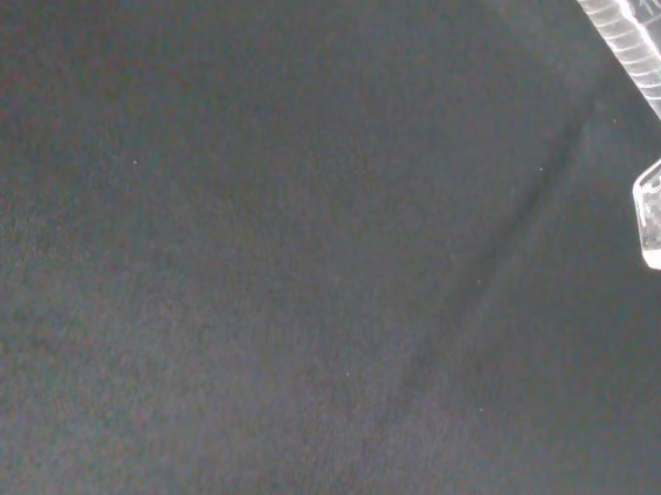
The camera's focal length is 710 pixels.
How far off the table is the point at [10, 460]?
0.0 centimeters

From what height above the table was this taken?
27.7 centimeters

